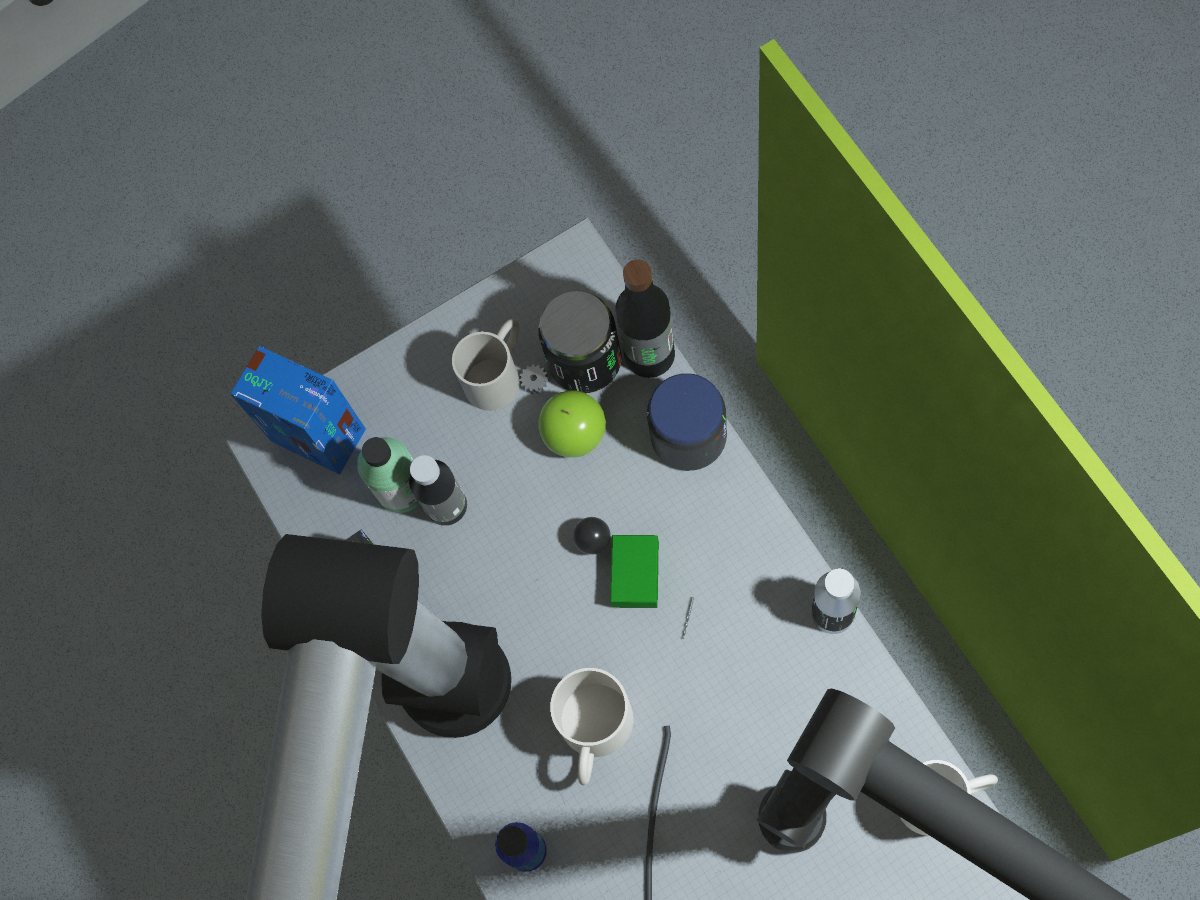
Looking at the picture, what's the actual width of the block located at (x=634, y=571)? 0.05 m, roughly.
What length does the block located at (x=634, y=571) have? I'd guess 0.08 m.
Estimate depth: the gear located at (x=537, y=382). It's about 1.93 m away.
